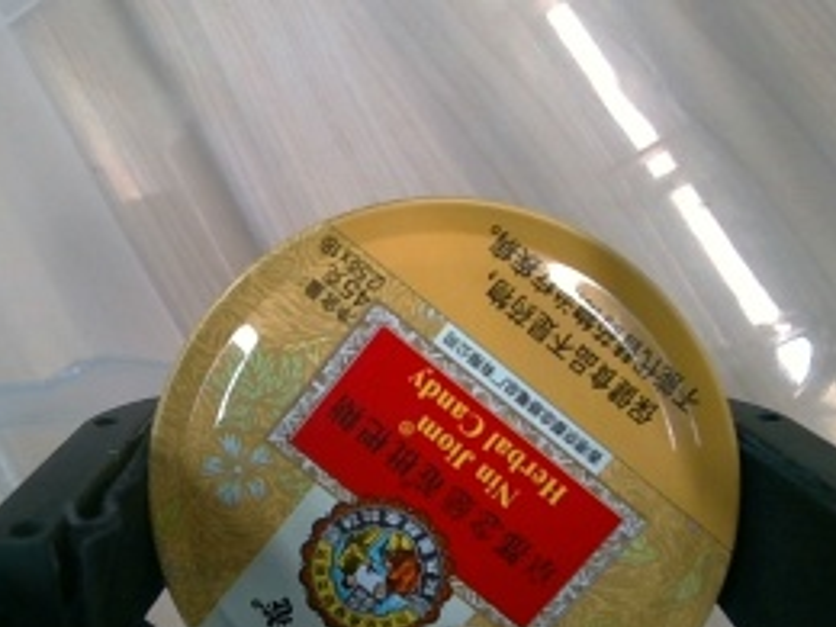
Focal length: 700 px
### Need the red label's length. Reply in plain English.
Looks like 3 centimetres.

